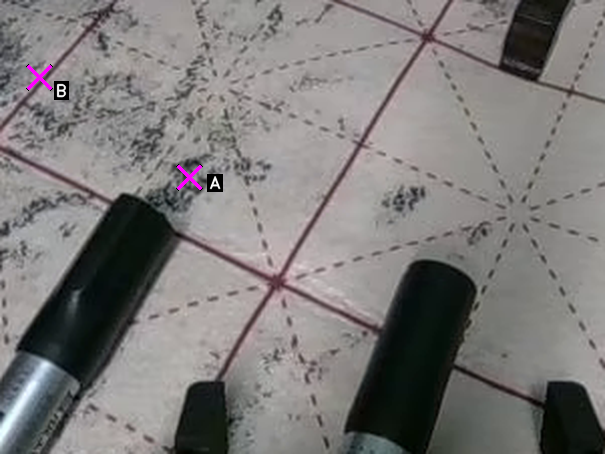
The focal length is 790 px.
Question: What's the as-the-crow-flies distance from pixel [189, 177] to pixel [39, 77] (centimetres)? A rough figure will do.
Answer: 6 cm

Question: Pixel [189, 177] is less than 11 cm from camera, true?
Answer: nope

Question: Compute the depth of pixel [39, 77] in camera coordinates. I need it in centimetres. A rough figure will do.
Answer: 25 cm

